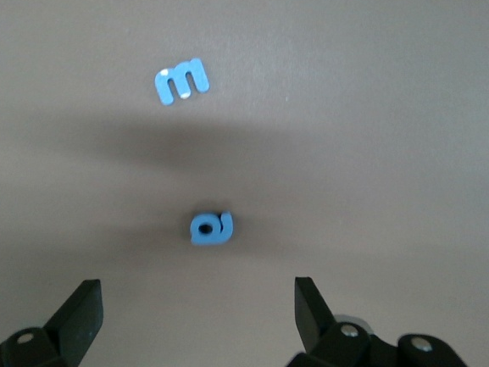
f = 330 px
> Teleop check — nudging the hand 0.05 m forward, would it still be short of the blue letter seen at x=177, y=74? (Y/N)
Y
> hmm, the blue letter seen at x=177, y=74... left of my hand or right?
Left
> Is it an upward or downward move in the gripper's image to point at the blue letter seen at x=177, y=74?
Up
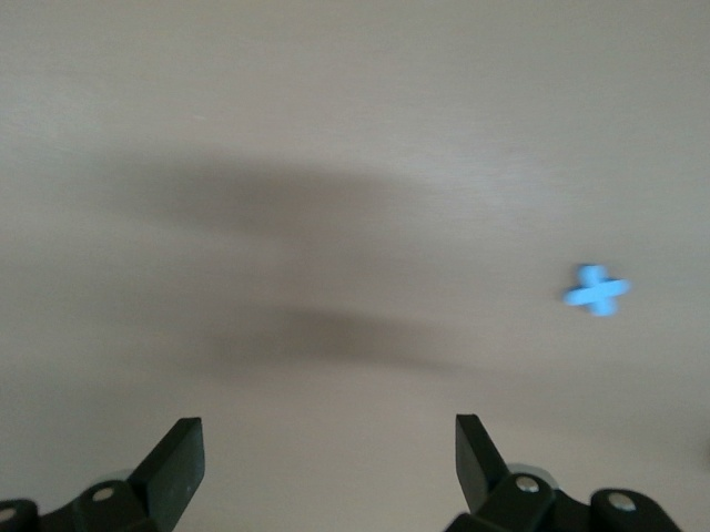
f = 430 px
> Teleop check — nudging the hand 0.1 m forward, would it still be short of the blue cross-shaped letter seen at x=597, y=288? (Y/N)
N
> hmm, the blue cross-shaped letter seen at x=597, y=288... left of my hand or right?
Right
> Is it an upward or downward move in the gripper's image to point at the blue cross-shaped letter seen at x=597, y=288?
Up
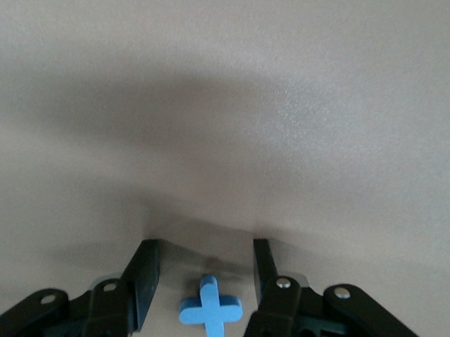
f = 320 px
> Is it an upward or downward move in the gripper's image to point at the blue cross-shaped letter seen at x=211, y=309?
Down
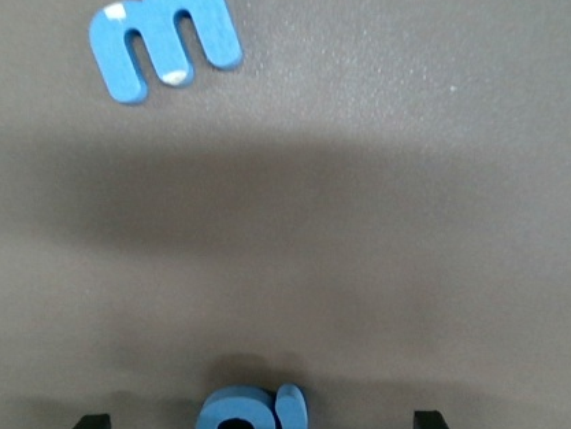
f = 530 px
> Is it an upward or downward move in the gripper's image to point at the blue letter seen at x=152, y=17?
Up
